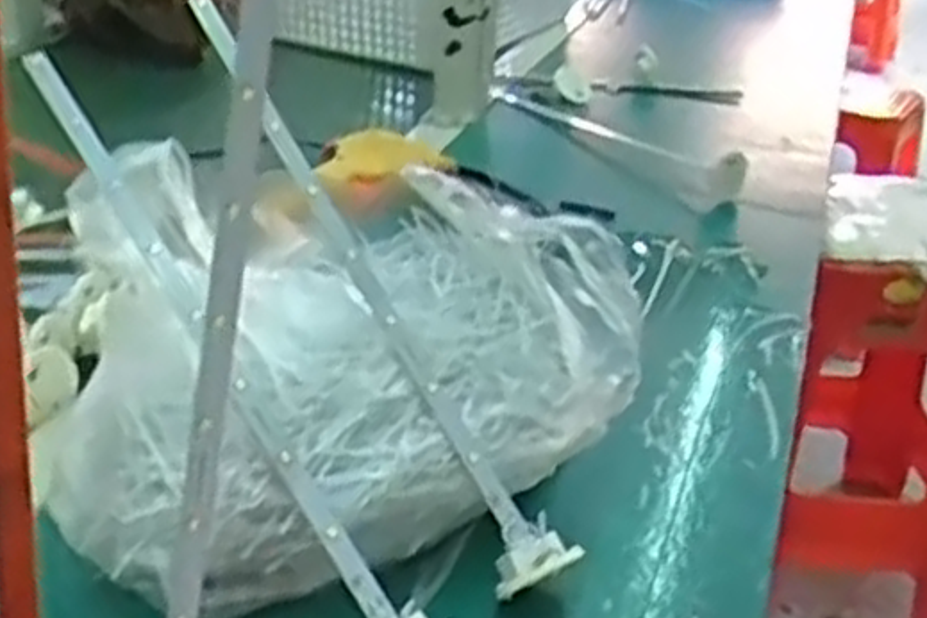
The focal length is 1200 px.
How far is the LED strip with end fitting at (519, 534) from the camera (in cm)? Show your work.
Edges: (189, 5), (568, 566)
Physical size ≈ 28.2 cm
Size in the image = √((568 − 189)² + (566 − 5)²) = 677 px
Depth = focal length × physical size / size in the image = 1200 × 28.2 / 677 = 50.0 cm
